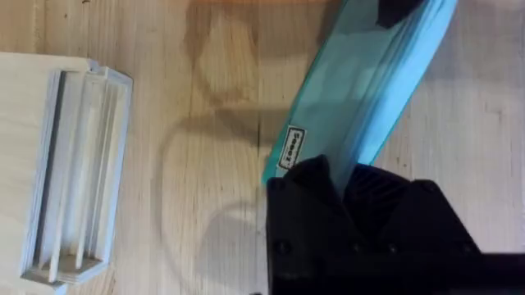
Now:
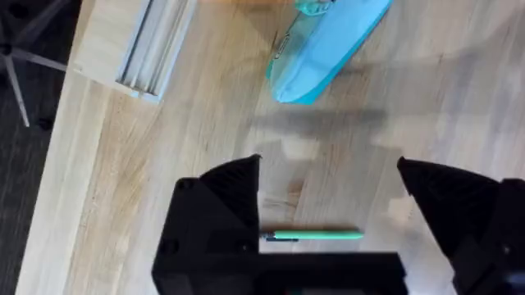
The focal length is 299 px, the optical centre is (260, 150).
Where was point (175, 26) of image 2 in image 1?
[104, 151]
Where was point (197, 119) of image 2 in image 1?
[172, 276]
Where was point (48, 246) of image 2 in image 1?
out of view
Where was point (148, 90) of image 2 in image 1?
[84, 255]
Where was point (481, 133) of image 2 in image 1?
out of view
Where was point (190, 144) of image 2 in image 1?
out of view
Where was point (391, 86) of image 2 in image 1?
[444, 168]
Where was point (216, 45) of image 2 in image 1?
[174, 161]
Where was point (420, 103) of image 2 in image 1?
[491, 184]
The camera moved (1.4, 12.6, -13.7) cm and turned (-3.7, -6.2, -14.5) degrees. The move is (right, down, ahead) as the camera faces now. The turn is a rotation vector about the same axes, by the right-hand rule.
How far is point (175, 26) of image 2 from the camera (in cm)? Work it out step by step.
Match in image 1: (104, 151)
Lens distortion: small
Without the rotation = (104, 151) rotated by (3.7, 6.2, 14.5) degrees = (149, 99)
Disparity in y = 99 − 26 = 73 px
Pixels from centre = 99 − 150 = -51 px
Depth = (focal length × move down − pixels from centre × move ahead) ÷ disparity = (299 × 12.6 − (-51) × (-13.7)) ÷ 73 = (3767.4 − 698.7) ÷ 73 = 3068.7 ÷ 73 = 42.0 cm
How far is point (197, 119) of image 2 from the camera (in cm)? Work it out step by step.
Match in image 1: (172, 276)
Lens distortion: small
Without the rotation = (172, 276) rotated by (3.7, 6.2, 14.5) degrees = (183, 230)
Disparity in y = 230 − 119 = 111 px
Pixels from centre = 230 − 150 = 80 px
Depth = (focal length × move down − pixels from centre × move ahead) ÷ disparity = (299 × 12.6 − 80 × (-13.7)) ÷ 111 = (3767.4 − (-1096)) ÷ 111 = 4863.4 ÷ 111 = 43.8 cm
